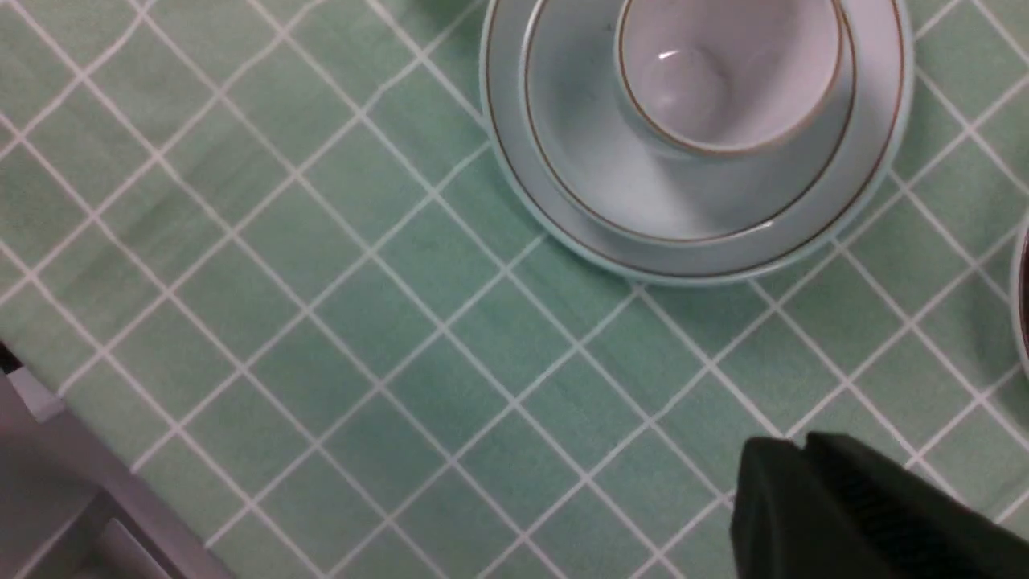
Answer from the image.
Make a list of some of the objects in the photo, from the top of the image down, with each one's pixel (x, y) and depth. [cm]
white plate: [881, 29], 30.7 cm
white cup: [698, 78], 32.0 cm
white plate: [575, 118], 30.6 cm

